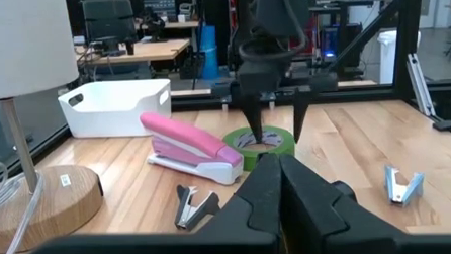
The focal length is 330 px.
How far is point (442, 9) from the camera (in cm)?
520.5
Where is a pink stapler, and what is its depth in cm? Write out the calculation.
Location: (192, 152)
Edge pixels: (182, 171), (196, 128)
Size in pixels = sqrt((196 - 182)^2 + (171 - 128)^2) = 45 px
True size: about 6.7 cm
Distance = focal length * true size / size in pixels = 330 * 6.7 / 45 = 49.1 cm
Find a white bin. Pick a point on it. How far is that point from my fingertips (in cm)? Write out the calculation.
Where the fingertips would meet: pixel (280, 171), depth: about 11.0 cm
White bin: pixel (107, 120), depth: about 61.4 cm
Ahead = object depth - fingertip depth = 61.4 - 11.0 = 50.4 cm
Right of the fingertips: about -27.9 cm
Down from the fingertips: about -0.7 cm
Straight-line distance = sqrt(ahead^2 + right^2 + down^2) = sqrt(50.4^2 + (-27.9)^2 + (-0.7)^2) = 57.6 cm
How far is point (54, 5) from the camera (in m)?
0.33
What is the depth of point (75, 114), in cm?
60.9
